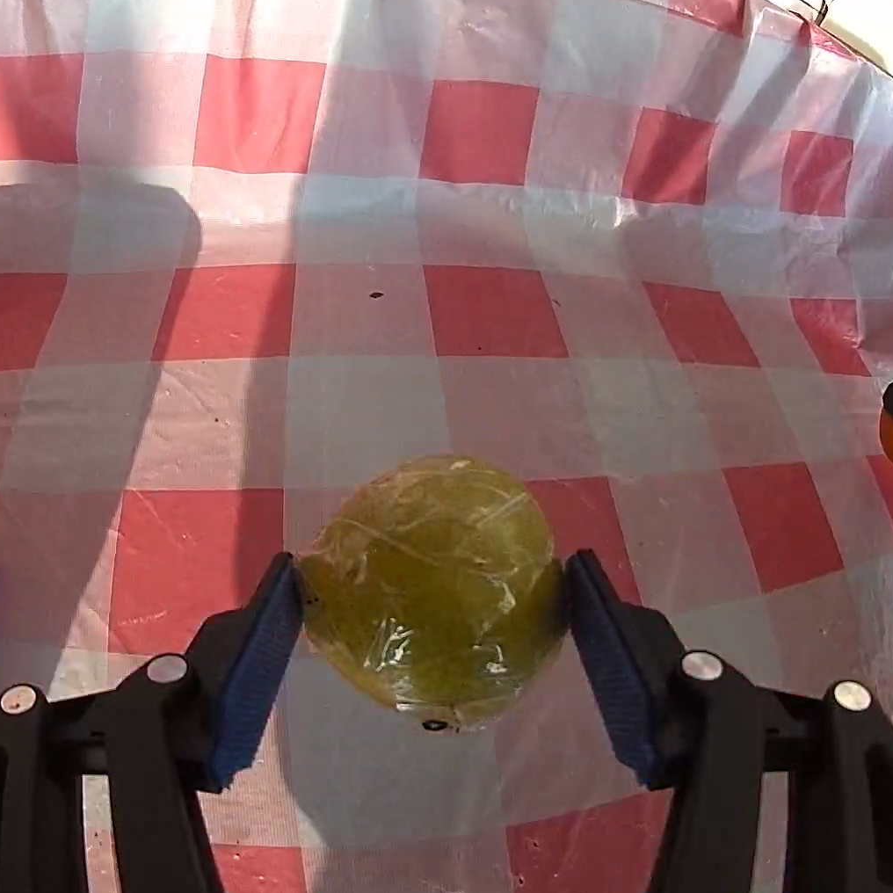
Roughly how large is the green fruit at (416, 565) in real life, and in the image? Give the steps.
Real size ≈ 5.3 cm
Edges: (343, 503), (539, 669)
Size in pixels = √((539 - 343)² + (669 - 503)²) = 257 px
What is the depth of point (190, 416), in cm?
17.3
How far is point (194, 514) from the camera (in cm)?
15.4
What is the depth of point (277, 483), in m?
0.165
